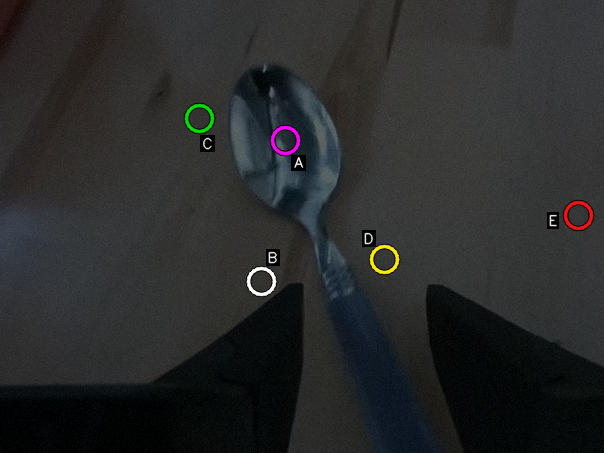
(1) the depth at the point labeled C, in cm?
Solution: 15.5 cm.
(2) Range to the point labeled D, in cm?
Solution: 12.4 cm.
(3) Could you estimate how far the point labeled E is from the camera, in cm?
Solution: 12.0 cm.
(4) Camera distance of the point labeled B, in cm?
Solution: 12.8 cm.
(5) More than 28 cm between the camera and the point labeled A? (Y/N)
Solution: N.
